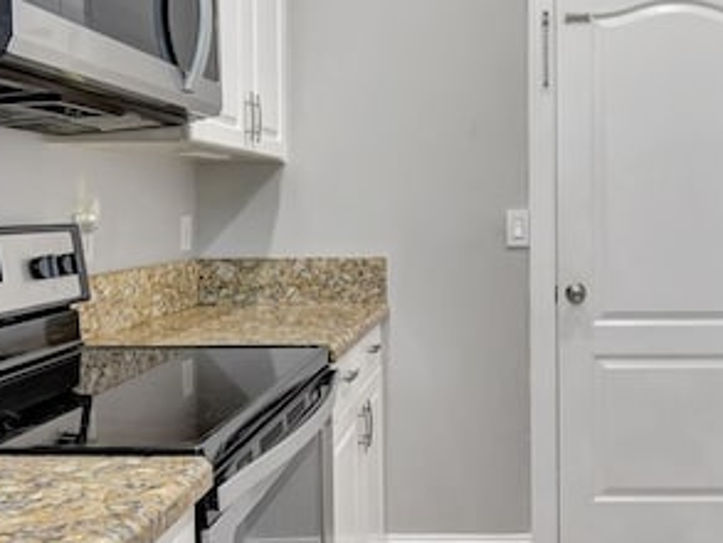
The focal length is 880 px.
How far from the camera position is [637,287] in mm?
2823

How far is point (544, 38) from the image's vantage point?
2815 mm

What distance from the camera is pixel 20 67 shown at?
129cm

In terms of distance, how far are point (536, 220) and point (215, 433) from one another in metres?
1.81

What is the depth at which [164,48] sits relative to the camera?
5.63ft

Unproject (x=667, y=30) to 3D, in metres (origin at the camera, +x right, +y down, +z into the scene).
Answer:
(1.00, -0.79, 2.74)

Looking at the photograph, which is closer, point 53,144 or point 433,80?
point 53,144

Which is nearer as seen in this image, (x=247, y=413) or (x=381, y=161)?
(x=247, y=413)

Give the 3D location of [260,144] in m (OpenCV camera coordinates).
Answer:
(-0.28, -0.37, 2.62)

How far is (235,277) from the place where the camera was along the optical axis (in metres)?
3.03

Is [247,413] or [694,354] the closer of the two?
[247,413]

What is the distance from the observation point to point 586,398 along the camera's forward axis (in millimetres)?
2887

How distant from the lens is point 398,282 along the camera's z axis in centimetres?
297

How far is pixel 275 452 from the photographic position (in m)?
1.48

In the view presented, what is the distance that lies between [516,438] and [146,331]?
4.13 feet

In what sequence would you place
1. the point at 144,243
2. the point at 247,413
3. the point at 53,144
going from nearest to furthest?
1. the point at 247,413
2. the point at 53,144
3. the point at 144,243

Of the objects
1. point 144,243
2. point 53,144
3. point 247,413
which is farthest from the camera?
point 144,243

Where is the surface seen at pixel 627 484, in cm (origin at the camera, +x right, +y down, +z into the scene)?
(88, 71, 288)

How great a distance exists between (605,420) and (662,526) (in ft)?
1.29

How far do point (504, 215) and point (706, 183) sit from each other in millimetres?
680

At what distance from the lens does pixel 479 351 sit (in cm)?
294

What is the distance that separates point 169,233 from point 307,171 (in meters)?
0.48

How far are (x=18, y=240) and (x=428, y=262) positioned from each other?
1381mm
